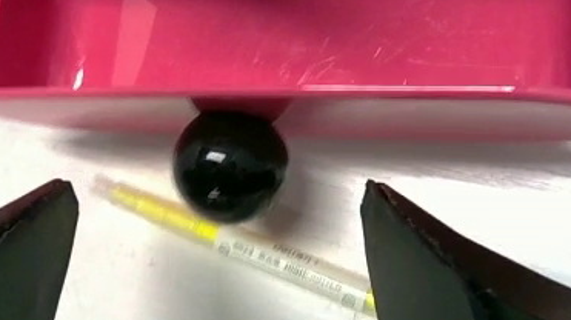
more distant: the small black knob seen at (231,156) or the yellow pen seen at (240,245) ... yellow pen
breadth of the small black knob seen at (231,156) (centimetres) ... 2.8
the small black knob seen at (231,156) distance from the yellow pen seen at (240,245) (centimetres) ... 5.1
